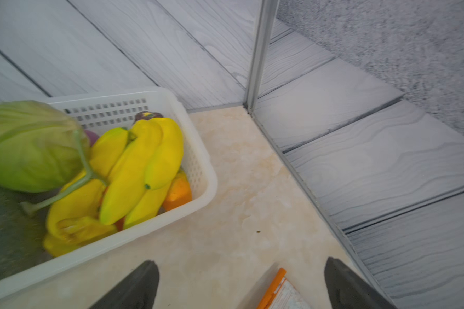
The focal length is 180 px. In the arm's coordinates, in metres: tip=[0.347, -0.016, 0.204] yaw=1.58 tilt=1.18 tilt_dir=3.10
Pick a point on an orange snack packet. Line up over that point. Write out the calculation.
Orange snack packet: at (276, 294)
Going straight down, the gripper lands at: (225, 299)
Gap right in the picture ≈ 0.071 m
Gap up in the picture ≈ 0.005 m
Picture right, in the arm's axes = (cos(yaw), sin(yaw)) = (cos(1.58), sin(1.58)) = (-0.009, 1.000)
Picture up, in the arm's axes = (-sin(yaw), cos(yaw)) = (-1.000, -0.009)
Move = gap right · picture right + gap up · picture up = 0.071 · (-0.009, 1.000) + 0.005 · (-1.000, -0.009) = (-0.006, 0.071) m
Target = tip + move = (0.347, -0.016) + (-0.006, 0.071) = (0.341, 0.055) m
Distance to move = √((-0.006)² + 0.071²) = 0.071 m
Lined up before the move (within 0.02 m)? 0.071 ≥ 0.02, so no
